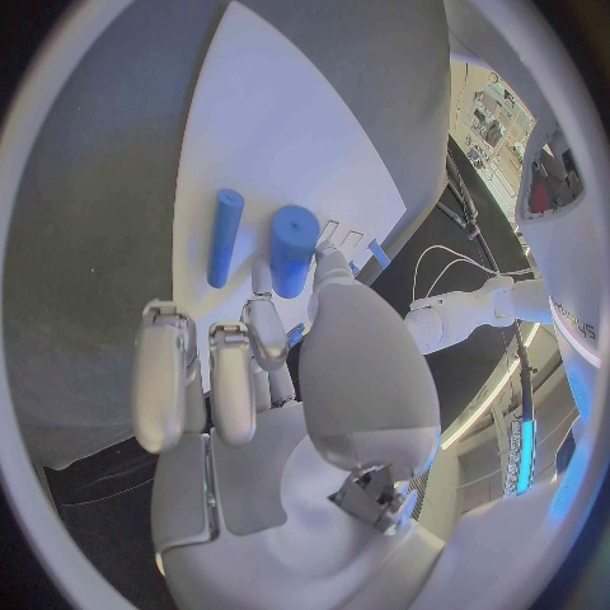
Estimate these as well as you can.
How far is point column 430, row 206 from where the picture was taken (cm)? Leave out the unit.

46.4

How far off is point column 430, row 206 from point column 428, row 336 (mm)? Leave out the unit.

407

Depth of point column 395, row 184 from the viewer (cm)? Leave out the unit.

19.1

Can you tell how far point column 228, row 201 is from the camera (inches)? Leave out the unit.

2.8

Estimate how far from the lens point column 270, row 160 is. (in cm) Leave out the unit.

8.1

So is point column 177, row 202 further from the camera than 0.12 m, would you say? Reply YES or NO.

NO

